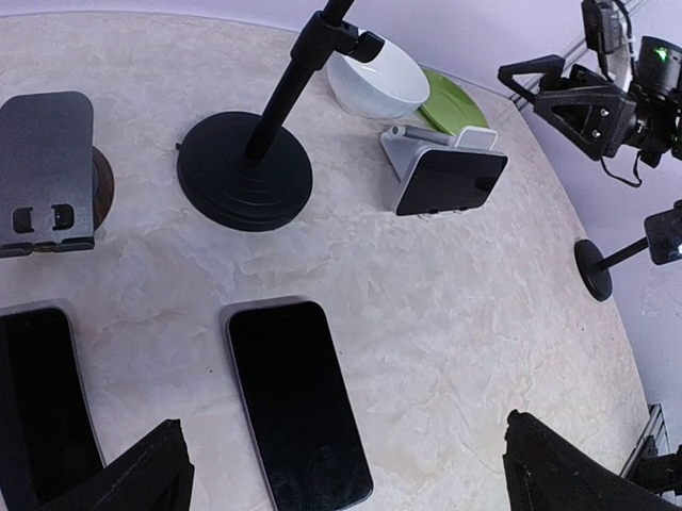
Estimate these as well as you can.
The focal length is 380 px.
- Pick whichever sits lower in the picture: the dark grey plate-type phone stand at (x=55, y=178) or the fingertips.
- the fingertips
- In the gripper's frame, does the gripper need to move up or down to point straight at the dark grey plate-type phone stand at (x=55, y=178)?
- up
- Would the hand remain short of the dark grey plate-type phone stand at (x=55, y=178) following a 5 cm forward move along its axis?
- yes
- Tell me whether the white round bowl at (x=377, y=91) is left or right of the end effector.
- right
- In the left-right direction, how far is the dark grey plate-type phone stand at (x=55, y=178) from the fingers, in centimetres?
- left 17.2 cm
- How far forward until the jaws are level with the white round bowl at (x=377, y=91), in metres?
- approximately 0.302 m
